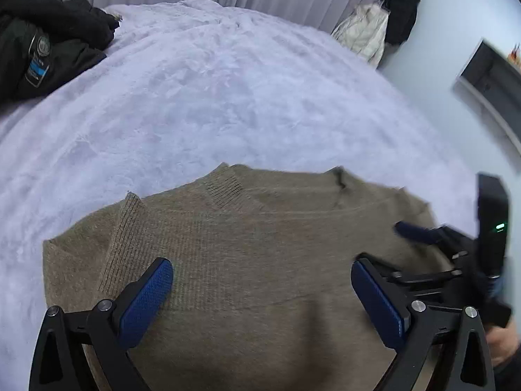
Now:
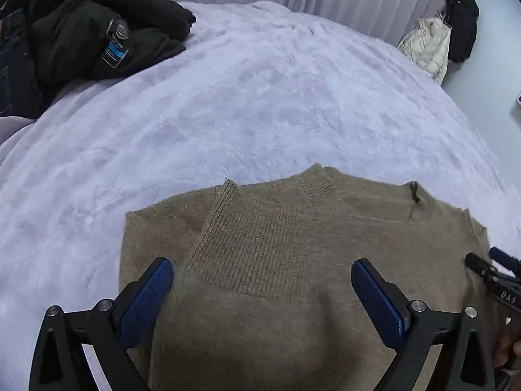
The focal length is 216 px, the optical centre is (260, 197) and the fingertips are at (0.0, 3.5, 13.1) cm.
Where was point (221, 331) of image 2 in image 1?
[142, 347]
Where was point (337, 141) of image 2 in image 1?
[247, 135]
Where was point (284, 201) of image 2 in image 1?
[188, 207]
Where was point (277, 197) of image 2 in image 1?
[181, 204]
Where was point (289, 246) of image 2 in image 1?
[197, 254]
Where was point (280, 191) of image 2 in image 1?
[184, 197]
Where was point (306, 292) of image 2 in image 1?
[220, 299]
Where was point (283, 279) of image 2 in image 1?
[195, 289]
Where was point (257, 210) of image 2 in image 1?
[161, 220]
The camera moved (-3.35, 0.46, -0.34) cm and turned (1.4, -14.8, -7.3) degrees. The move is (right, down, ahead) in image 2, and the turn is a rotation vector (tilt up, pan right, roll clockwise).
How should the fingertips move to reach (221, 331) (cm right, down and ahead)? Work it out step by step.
Match in image 1: (142, 347)
Lens distortion: too large to triangulate
Depth ≈ 11.0 cm
Right of the camera ≈ -2.4 cm
Down from the camera ≈ 8.0 cm
Offset = (right, down, depth) − fingertips = (-2.4, 8.0, 11.0) − (0.0, 3.5, 13.1) = (-2.4, 4.5, -2.1) cm
Would the fingertips close on that exact spot? no
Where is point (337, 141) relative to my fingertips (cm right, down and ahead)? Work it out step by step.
Match in image 1: (247, 135)
Lens distortion: too large to triangulate
Depth ≈ 23.8 cm
Right of the camera ≈ 9.0 cm
Down from the camera ≈ -6.5 cm
Offset = (right, down, depth) − fingertips = (9.0, -6.5, 23.8) − (0.0, 3.5, 13.1) = (9.0, -10.0, 10.7) cm
Would the fingertips close on that exact spot? no
